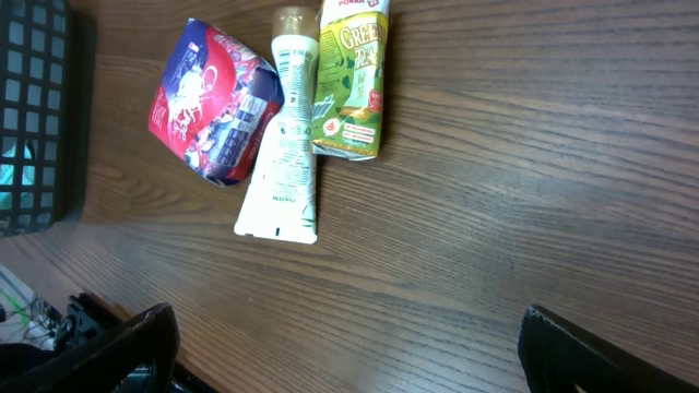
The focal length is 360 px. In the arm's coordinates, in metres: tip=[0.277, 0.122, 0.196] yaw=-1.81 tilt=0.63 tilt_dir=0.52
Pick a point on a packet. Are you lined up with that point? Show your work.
Packet: pixel (345, 131)
Where the gripper would land if lowered straight down: (466, 243)
Error right in the image ≈ -0.082 m
Error up in the image ≈ 0.088 m
Image right, in the arm's axes = (cos(yaw), sin(yaw)) = (cos(-1.81), sin(-1.81)) = (-0.237, -0.972)
Image up, in the arm's axes = (-sin(yaw), cos(yaw)) = (0.972, -0.237)
Move = error right × image right + error up × image up = -0.082 × (-0.237, -0.972) + 0.088 × (0.972, -0.237) = (0.105, 0.059) m
New position = tip + move = (0.277, 0.122) + (0.105, 0.059) = (0.382, 0.181) m
Length of the move = √(0.105² + 0.059²) = 0.120 m
Lined up (within 0.02 m)? 0.120 ≥ 0.02, so no
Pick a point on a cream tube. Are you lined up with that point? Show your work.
Cream tube: pixel (277, 212)
Where the gripper would land if lowered straight down: (466, 243)
Error right in the image ≈ -0.163 m
Error up in the image ≈ 0.023 m
Image right, in the arm's axes = (cos(yaw), sin(yaw)) = (cos(-1.81), sin(-1.81)) = (-0.237, -0.972)
Image up, in the arm's axes = (-sin(yaw), cos(yaw)) = (0.972, -0.237)
Move = error right × image right + error up × image up = -0.163 × (-0.237, -0.972) + 0.023 × (0.972, -0.237) = (0.061, 0.153) m
New position = tip + move = (0.277, 0.122) + (0.061, 0.153) = (0.338, 0.275) m
Length of the move = √(0.061² + 0.153²) = 0.165 m
Lined up (within 0.02 m)? 0.165 ≥ 0.02, so no
